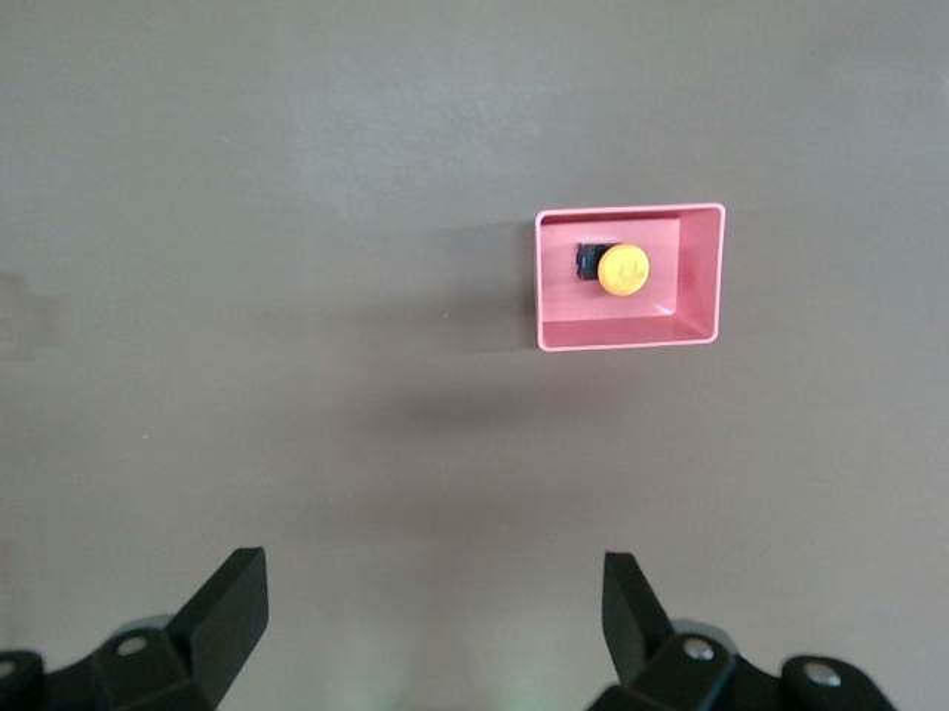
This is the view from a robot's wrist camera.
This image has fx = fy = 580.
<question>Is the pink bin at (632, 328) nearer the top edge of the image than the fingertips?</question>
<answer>Yes.</answer>
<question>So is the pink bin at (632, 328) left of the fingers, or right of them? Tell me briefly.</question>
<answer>Right, no doubt.</answer>
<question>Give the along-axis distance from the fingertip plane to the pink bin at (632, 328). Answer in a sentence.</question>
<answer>That'd be 13.3 inches.</answer>
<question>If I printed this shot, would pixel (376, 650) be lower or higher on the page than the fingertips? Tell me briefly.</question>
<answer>Pixel (376, 650) is lower in the shot.</answer>
